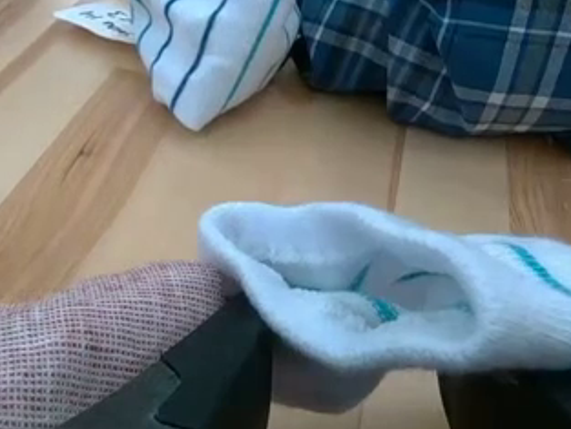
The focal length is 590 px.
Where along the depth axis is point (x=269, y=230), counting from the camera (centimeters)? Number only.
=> 10.4
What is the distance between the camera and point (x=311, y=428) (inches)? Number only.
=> 6.3
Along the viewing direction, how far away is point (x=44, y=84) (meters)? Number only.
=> 0.255
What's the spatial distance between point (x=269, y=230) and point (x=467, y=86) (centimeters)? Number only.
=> 15.5
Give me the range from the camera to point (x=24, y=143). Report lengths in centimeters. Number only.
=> 22.8
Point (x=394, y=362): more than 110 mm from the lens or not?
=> No.
